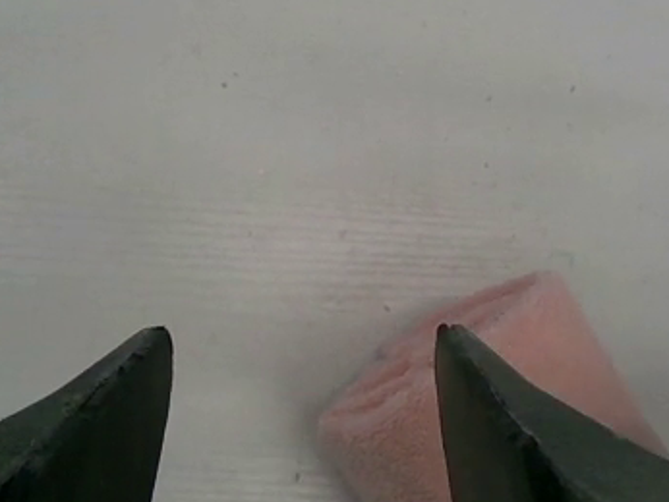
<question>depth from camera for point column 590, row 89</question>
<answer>0.352 m</answer>
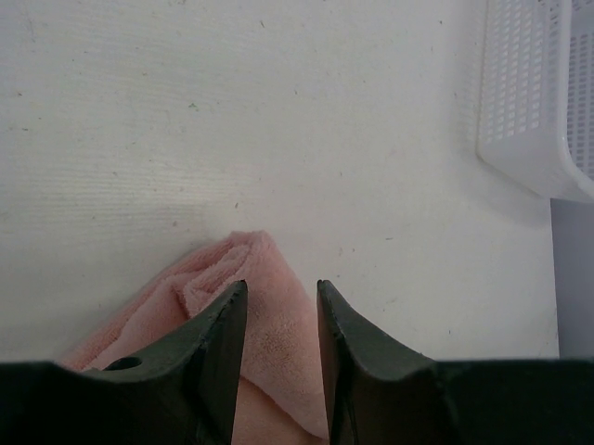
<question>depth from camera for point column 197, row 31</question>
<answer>0.236 m</answer>
